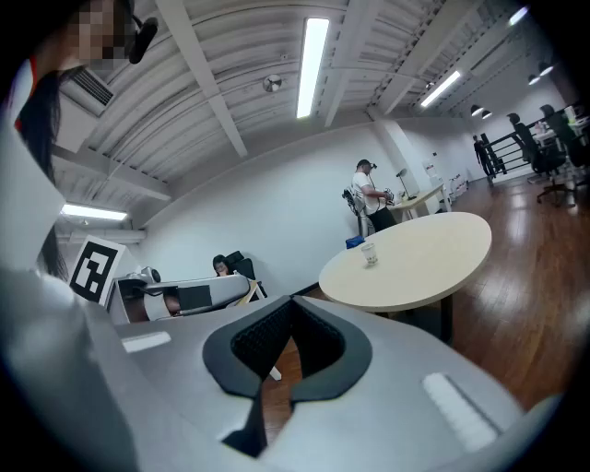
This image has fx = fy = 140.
[request] What is the Euclidean distance between point (295, 276) and point (291, 159)? [cm] Leave out the unit.
[reply] 200
[request] Checking: how far is point (345, 218) from point (335, 212)? [cm] Leave out the unit.
[reply] 21
[request] please estimate depth for point (335, 212)
[cm] Leave out the unit.
[reply] 229
[request] camera to point (295, 276) distance pls
[cm] Leave out the unit.
[reply] 224
[request] Distance between point (313, 248) and point (329, 243) please
[cm] Leave out the unit.
[reply] 28
